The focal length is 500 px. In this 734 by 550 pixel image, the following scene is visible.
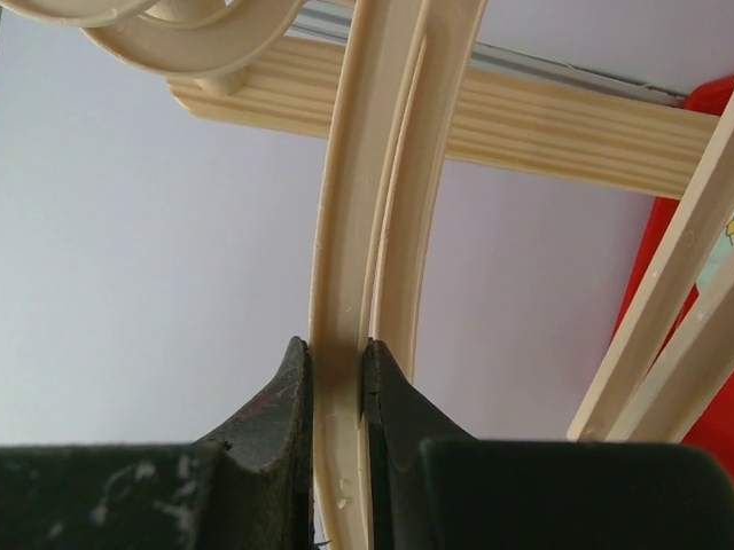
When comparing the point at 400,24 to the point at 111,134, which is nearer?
the point at 400,24

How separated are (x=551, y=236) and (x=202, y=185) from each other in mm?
459

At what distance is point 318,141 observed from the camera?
2.060 feet

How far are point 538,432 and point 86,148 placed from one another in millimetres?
702

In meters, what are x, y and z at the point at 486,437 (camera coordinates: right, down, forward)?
(0.166, 0.225, 0.687)

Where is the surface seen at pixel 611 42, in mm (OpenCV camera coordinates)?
(272, -258, 549)

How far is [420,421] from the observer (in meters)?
0.085

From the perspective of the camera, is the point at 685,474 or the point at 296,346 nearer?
the point at 685,474

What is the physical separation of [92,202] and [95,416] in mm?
276

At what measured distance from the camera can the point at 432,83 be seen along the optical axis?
0.119 metres

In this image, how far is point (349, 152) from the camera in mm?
119

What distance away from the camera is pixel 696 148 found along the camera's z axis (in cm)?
26.7

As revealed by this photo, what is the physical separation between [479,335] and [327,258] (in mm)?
577

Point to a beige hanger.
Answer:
(344, 229)

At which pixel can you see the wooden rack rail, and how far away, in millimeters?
(564, 127), 266 millimeters

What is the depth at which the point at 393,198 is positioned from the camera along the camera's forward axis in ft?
0.422

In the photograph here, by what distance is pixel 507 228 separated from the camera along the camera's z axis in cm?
66.0

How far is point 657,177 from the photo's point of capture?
10.63 inches

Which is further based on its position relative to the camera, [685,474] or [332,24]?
[332,24]
